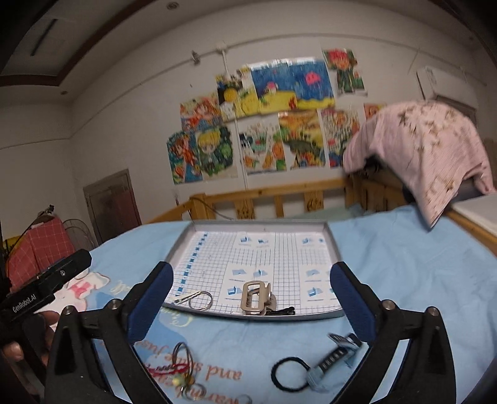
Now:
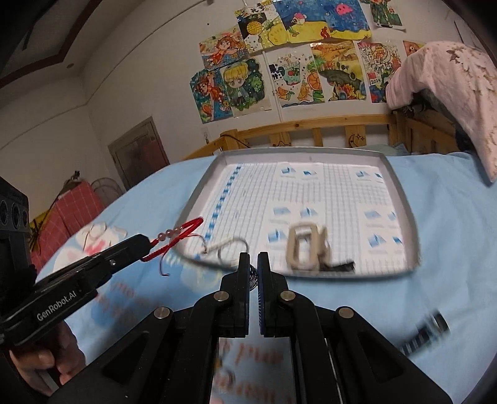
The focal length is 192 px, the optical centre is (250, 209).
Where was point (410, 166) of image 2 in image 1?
[353, 228]
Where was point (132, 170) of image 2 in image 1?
[103, 218]
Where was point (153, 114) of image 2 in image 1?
[129, 167]
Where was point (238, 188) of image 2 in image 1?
[205, 252]
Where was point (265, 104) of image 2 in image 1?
[232, 171]
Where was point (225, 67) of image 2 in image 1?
[200, 132]
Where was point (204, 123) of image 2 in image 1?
[176, 184]
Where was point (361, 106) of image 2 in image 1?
[320, 172]
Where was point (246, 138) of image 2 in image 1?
[213, 202]
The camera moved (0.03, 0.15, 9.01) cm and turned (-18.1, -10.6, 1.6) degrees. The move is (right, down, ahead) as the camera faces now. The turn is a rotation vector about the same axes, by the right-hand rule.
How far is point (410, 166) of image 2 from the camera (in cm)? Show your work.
In image 1: (353, 228)
Lens distortion: too large to triangulate
Estimated depth ≈ 30.3 cm
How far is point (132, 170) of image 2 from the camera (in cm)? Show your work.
In image 1: (103, 218)
Lens distortion: too large to triangulate
Estimated depth ≈ 181.8 cm
